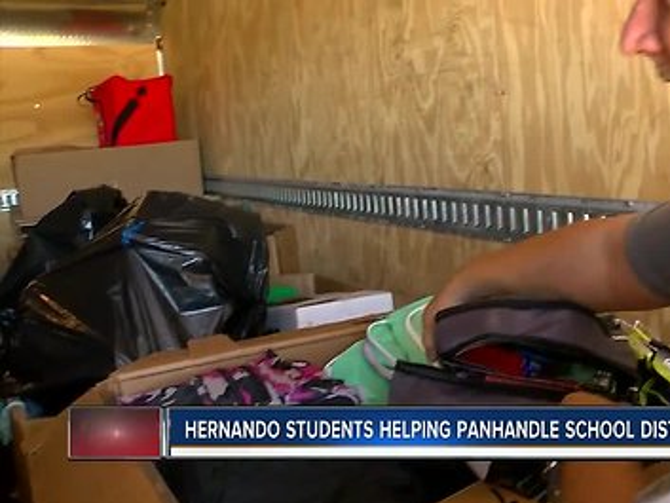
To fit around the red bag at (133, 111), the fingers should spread 0.21 m.
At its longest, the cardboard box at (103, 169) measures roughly 0.56 m.
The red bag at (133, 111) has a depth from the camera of 4.69 m.
